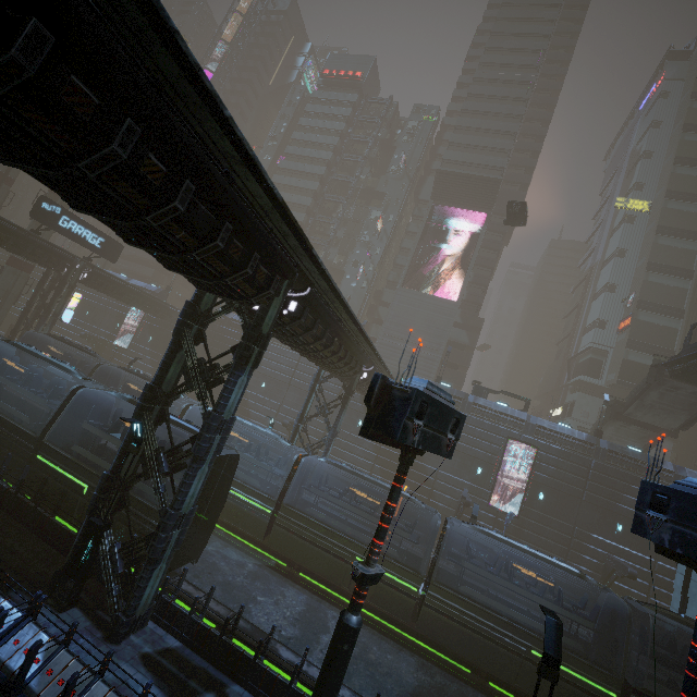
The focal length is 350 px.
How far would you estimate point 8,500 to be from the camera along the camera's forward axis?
13.3m

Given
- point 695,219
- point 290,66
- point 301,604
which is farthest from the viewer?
point 290,66

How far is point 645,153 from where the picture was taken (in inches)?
2231

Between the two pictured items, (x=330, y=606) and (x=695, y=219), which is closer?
(x=330, y=606)

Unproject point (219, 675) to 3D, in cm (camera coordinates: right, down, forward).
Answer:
(-367, 931, 991)

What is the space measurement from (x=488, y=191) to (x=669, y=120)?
1424 inches

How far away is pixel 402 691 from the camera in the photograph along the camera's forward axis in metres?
13.6

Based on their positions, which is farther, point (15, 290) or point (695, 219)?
point (695, 219)

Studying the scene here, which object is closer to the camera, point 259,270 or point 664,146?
point 259,270

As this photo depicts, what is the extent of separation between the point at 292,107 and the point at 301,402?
5771 cm

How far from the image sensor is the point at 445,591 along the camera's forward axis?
1623 cm

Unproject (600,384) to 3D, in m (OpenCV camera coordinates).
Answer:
(35.52, 5.14, 49.09)

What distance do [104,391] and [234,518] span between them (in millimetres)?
9642

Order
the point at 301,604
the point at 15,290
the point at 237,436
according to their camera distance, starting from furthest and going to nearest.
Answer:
1. the point at 15,290
2. the point at 237,436
3. the point at 301,604

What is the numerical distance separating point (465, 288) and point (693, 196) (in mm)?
36107

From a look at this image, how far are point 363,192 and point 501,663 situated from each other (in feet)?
198

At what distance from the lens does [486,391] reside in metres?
37.0

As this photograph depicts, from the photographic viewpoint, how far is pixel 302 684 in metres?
11.8

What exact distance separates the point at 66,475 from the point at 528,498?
33847 mm

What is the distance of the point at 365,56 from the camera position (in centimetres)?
6209

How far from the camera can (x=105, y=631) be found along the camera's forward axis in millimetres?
9906

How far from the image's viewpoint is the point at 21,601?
32.1ft

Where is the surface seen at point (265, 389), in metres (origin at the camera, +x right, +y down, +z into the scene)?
(-9.61, 4.71, 40.19)
